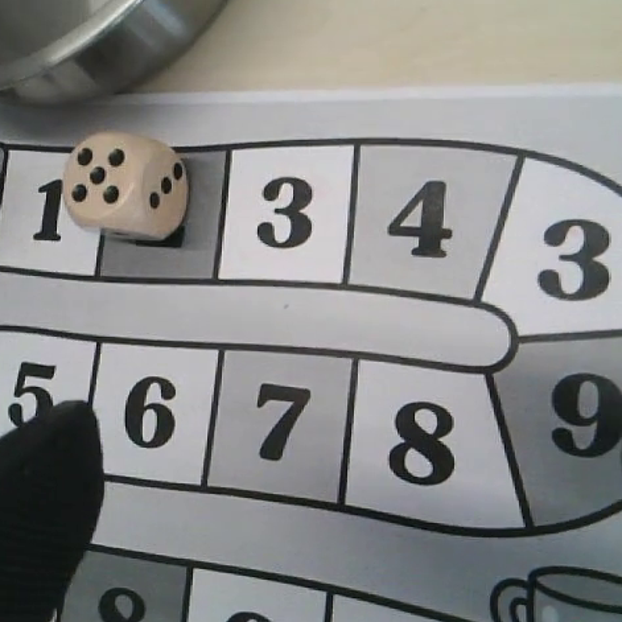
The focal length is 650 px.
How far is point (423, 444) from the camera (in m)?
0.19
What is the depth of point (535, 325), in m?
0.18
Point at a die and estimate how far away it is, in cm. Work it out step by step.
Location: (126, 188)
Opposite edges: (116, 233), (136, 135)
Size in the image = sqrt((136 - 116)^2 + (233 - 135)^2) = 100 px
Real size ≈ 3.1 cm
Depth = focal length * real size / size in the image = 650 * 3.1 / 100 = 20.1 cm
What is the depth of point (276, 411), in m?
0.20
